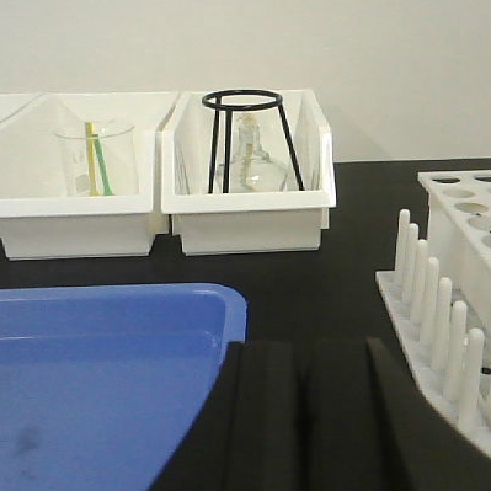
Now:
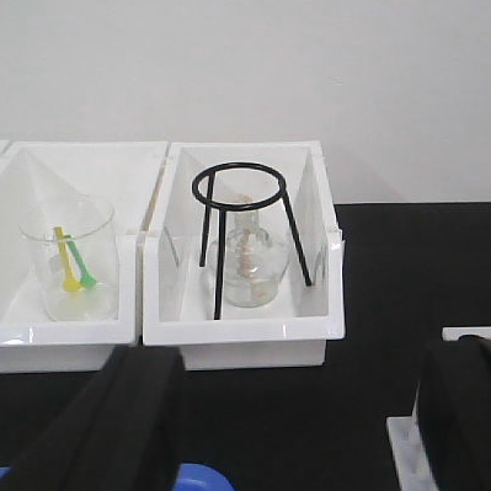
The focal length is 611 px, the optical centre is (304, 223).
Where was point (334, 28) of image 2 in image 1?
out of view
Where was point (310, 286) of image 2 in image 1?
hidden
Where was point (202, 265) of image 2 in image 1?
[211, 181]
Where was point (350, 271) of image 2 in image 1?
[342, 200]
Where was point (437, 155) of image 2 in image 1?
[418, 114]
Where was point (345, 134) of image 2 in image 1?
[335, 95]
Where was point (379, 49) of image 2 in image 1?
[362, 16]
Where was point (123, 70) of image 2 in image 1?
[142, 38]
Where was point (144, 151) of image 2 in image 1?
[160, 99]
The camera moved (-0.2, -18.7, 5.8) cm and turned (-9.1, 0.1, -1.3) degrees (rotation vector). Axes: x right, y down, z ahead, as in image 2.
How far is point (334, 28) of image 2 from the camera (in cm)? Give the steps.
In image 1: out of view, so can't triangulate
Estimated depth ≈ 63.6 cm
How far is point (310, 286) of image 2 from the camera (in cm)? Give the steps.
In image 1: hidden, so can't triangulate
Estimated depth ≈ 57.9 cm
